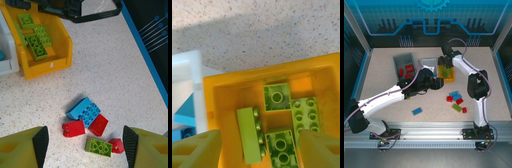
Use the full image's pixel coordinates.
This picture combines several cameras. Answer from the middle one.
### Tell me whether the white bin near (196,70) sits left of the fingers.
Yes

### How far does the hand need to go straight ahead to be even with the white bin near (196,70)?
Roughly 50 mm

